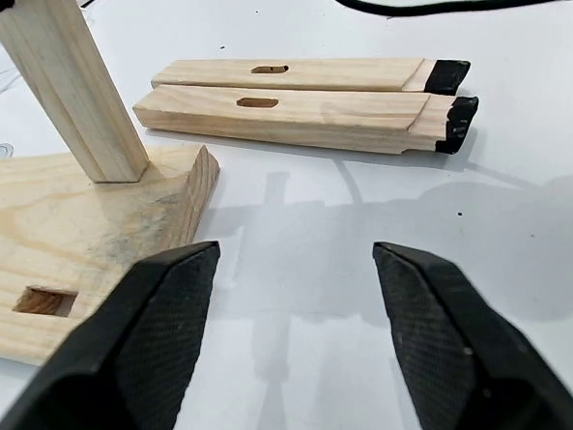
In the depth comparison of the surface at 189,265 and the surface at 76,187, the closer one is the surface at 189,265.
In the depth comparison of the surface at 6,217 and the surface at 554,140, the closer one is the surface at 554,140.
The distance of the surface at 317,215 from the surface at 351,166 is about 42 millimeters.
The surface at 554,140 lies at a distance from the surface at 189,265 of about 192 millimeters.
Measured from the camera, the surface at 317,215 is 167 millimeters away.
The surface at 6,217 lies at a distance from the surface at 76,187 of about 51 millimeters.
